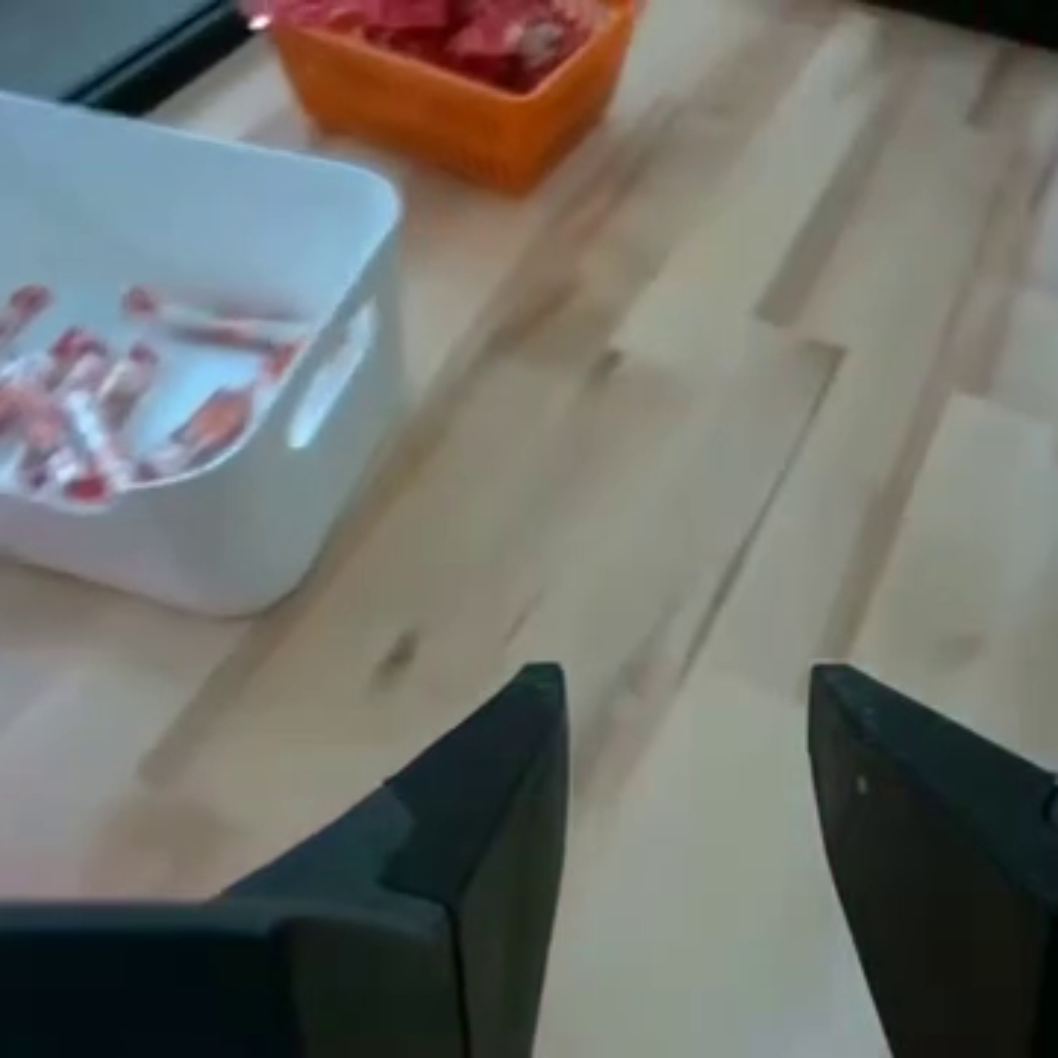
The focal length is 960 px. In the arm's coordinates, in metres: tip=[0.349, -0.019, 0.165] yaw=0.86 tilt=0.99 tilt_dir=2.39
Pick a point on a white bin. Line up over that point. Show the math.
White bin: pixel (39, 192)
Going straight down, the gripper lands at: (602, 1001)
Error right in the image ≈ -0.216 m
Error up in the image ≈ 0.264 m
Image right, in the arm's axes = (cos(yaw), sin(yaw)) = (cos(0.86), sin(0.86)) = (0.652, 0.758)
Image up, in the arm's axes = (-sin(yaw), cos(yaw)) = (-0.758, 0.652)
Move = error right · image right + error up · image up = -0.216 · (0.652, 0.758) + 0.264 · (-0.758, 0.652) = (-0.341, 0.008) m
Target = tip + move = (0.349, -0.019) + (-0.341, 0.008) = (0.008, -0.011) m
Length of the move = √((-0.341)² + 0.008²) = 0.341 m
Lined up before moving (within 0.02 m)? 0.341 ≥ 0.02, so no
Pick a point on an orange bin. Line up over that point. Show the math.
Orange bin: pixel (392, 101)
Going straight down, the gripper lands at: (602, 1001)
Error right in the image ≈ -0.098 m
Error up in the image ≈ 0.354 m
Image right, in the arm's axes = (cos(yaw), sin(yaw)) = (cos(0.86), sin(0.86)) = (0.652, 0.758)
Image up, in the arm's axes = (-sin(yaw), cos(yaw)) = (-0.758, 0.652)
Move = error right · image right + error up · image up = -0.098 · (0.652, 0.758) + 0.354 · (-0.758, 0.652) = (-0.332, 0.157) m
Target = tip + move = (0.349, -0.019) + (-0.332, 0.157) = (0.017, 0.138) m
Length of the move = √((-0.332)² + 0.157²) = 0.367 m
Lined up before moving (within 0.02 m)? 0.367 ≥ 0.02, so no
